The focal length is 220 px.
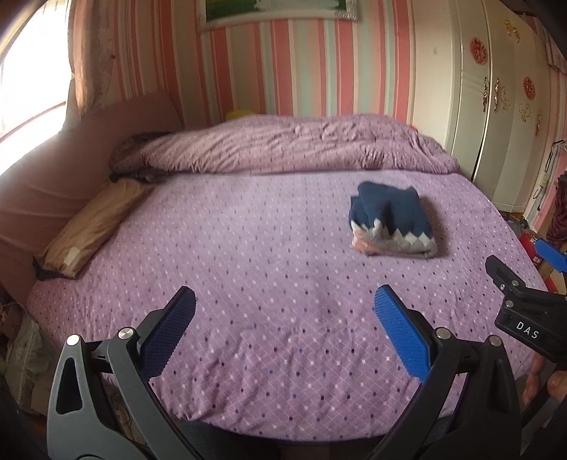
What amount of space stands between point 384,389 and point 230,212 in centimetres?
73.4

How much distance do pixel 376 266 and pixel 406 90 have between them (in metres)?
1.802

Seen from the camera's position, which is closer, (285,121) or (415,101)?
(285,121)

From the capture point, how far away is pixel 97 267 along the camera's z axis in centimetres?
56.8

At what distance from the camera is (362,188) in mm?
710

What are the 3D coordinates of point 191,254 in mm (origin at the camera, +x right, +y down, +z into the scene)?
(-284, 86, 629)

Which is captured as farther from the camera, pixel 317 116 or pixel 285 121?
pixel 317 116

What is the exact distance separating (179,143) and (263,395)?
119.7cm

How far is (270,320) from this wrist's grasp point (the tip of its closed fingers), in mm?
363

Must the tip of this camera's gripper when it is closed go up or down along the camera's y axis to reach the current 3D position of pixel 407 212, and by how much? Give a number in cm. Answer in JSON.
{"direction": "up", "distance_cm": 8.0}

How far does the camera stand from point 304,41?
51.19 inches

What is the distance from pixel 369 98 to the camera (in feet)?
5.118

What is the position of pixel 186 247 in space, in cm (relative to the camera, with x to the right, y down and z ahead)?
(-31.4, 6.5, 65.7)

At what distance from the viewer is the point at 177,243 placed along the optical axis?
678 mm

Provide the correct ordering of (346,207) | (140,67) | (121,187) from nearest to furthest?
(346,207)
(121,187)
(140,67)

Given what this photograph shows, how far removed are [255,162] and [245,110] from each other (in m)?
0.987

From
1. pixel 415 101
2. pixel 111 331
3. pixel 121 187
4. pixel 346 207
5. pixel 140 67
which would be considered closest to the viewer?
pixel 111 331

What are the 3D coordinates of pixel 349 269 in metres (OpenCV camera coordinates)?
(0.176, 0.112, 0.558)

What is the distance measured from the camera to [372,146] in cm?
100.3

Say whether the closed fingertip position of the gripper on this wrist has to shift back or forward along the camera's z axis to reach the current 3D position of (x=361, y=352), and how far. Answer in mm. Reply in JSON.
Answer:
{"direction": "forward", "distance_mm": 241}

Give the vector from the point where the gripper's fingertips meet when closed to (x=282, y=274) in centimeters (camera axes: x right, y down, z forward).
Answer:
(-0.3, 8.7, 42.7)

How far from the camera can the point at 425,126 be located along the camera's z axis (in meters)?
1.384

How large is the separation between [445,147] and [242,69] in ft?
5.665

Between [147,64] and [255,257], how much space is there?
202.9 cm

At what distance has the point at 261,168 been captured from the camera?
1017 mm

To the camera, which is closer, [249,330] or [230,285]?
[249,330]

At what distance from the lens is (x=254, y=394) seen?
0.330m
